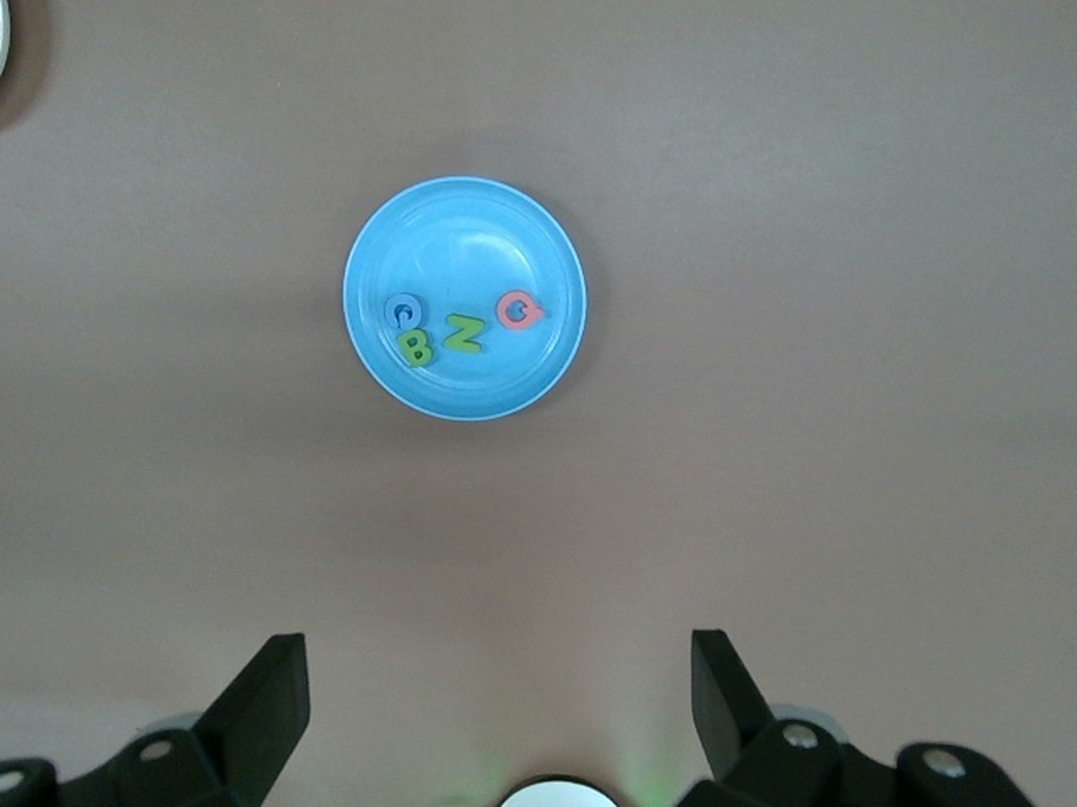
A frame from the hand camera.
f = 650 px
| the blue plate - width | 19.6 cm. |
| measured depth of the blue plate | 54.6 cm. |
